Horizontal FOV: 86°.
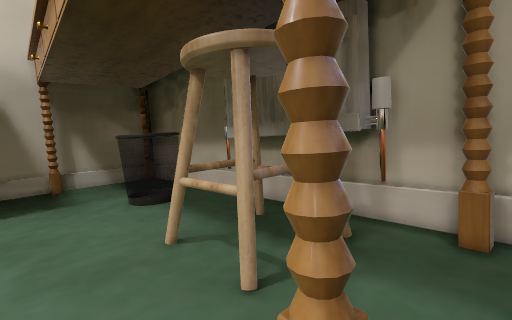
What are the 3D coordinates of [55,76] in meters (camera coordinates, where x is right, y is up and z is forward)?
(-1.007, 0.419, 1.379)

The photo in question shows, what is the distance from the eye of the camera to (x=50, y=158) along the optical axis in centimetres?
149.9

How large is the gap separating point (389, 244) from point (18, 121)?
1836 mm

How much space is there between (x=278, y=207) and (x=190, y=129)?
45.5 centimetres

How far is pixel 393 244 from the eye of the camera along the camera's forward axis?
59.8 centimetres

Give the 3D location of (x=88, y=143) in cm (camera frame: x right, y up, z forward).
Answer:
(-103.2, 10.2, 169.2)

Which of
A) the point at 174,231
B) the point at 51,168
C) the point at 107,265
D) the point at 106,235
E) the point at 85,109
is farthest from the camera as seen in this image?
the point at 85,109

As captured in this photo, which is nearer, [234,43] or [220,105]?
[234,43]

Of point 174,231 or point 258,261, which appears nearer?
point 258,261

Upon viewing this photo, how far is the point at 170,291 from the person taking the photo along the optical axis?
18.39 inches

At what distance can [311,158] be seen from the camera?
17.2 centimetres

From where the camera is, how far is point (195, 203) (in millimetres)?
1098

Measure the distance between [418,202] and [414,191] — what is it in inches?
1.10

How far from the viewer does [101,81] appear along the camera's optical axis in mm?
1549

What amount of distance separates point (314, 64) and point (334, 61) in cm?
1.7

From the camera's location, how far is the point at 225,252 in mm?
611

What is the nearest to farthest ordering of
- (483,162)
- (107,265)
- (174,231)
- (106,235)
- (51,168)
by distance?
(483,162)
(107,265)
(174,231)
(106,235)
(51,168)

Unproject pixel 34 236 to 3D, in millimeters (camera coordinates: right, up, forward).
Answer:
(-653, -225, 809)

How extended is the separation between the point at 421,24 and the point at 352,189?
1.472 ft

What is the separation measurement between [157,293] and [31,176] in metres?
1.508

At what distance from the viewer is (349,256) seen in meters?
0.190

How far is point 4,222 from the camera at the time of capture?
3.248ft
